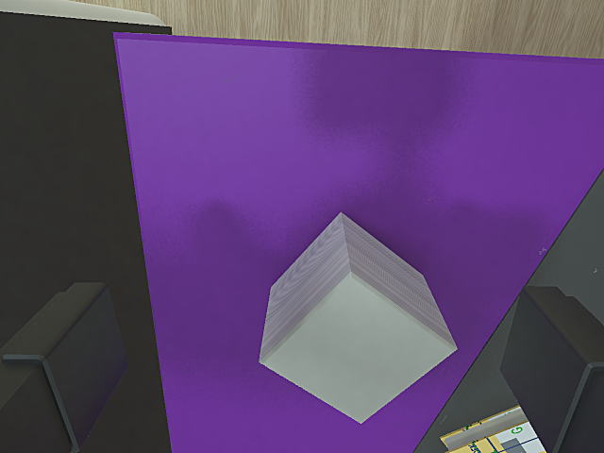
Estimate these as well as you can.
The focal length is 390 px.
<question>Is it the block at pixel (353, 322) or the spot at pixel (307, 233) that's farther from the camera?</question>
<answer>The spot at pixel (307, 233) is further away.</answer>
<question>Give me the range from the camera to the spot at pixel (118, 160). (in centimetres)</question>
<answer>I'd say 59.4 centimeters.</answer>
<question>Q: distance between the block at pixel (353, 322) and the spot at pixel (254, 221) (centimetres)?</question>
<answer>Roughly 6.3 centimeters in a straight line.</answer>
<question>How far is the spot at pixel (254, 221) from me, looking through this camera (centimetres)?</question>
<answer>16.6 centimeters, roughly.</answer>
